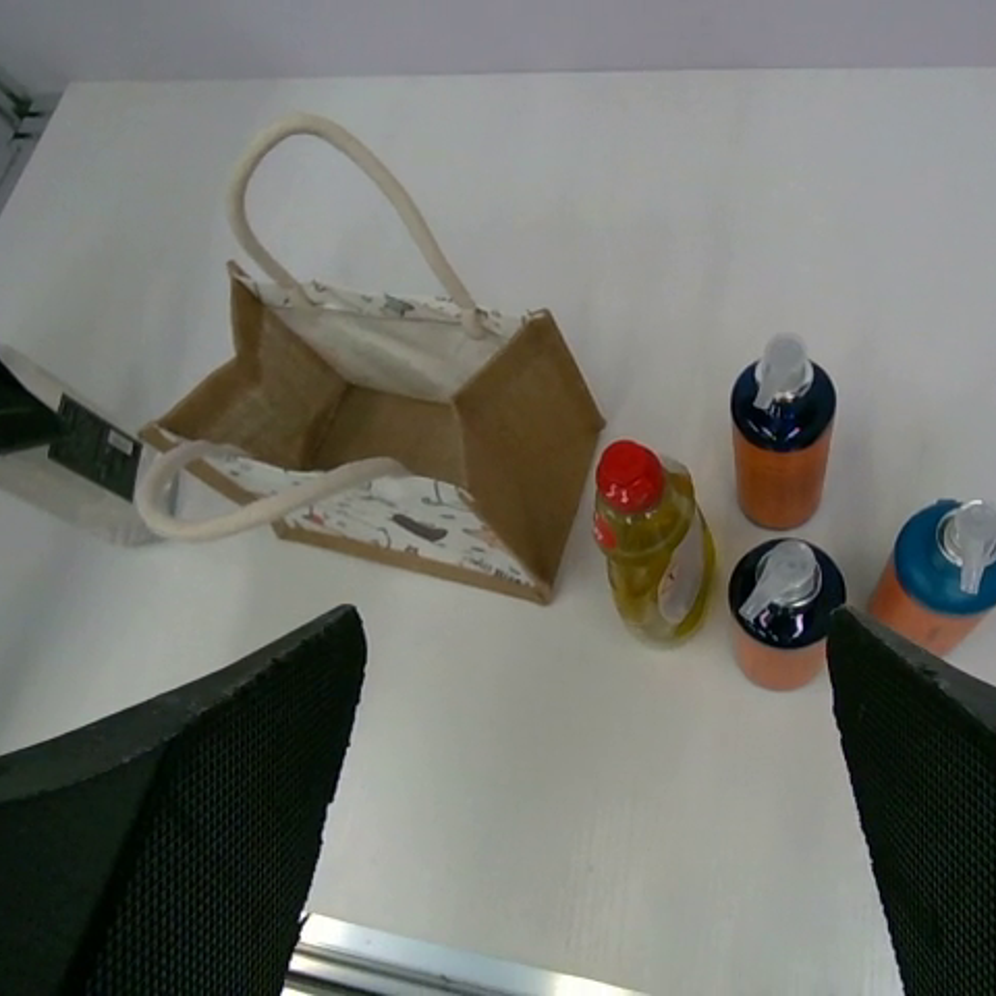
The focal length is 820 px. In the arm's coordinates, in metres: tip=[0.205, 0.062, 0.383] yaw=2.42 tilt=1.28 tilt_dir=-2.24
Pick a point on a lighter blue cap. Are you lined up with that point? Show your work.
Lighter blue cap: at (941, 582)
Spot straight below the gripper: (702, 782)
Offset right in the picture ≈ 0.120 m
Offset up in the picture ≈ 0.075 m
Picture right, in the arm's axes = (cos(yaw), sin(yaw)) = (cos(2.42), sin(2.42)) = (-0.751, 0.661)
Picture up, in the arm's axes = (-sin(yaw), cos(yaw)) = (-0.661, -0.751)
Move = offset right × picture right + offset up × picture up = 0.120 × (-0.751, 0.661) + 0.075 × (-0.661, -0.751) = (-0.140, 0.023) m
Target = tip + move = (0.205, 0.062) + (-0.140, 0.023) = (0.065, 0.085) m
Distance to move = √((-0.140)² + 0.023²) = 0.142 m
Lined up (within 0.02 m)? 0.142 ≥ 0.02, so no
